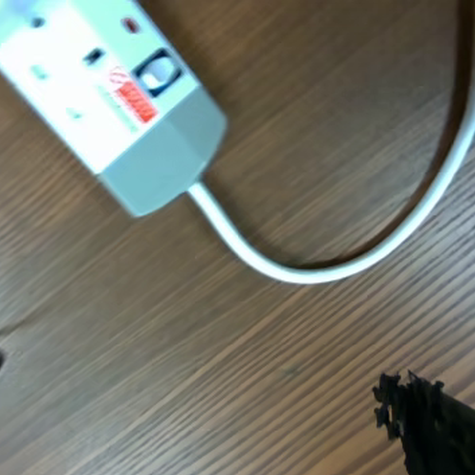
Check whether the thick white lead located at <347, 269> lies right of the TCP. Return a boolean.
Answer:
true
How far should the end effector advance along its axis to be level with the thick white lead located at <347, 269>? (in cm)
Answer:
15.1 cm or so.
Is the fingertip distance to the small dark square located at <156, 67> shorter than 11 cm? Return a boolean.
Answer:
false
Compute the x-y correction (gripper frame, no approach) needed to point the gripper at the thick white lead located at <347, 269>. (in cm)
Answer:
It's 9.0 cm to the right and 4.9 cm down.
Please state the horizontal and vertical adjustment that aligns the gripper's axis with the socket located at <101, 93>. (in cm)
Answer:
The alignment correction needed for the socket located at <101, 93> in the gripper frame is 4.2 cm to the left and 5.0 cm up.
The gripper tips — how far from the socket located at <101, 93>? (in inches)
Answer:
About 6.0 in.
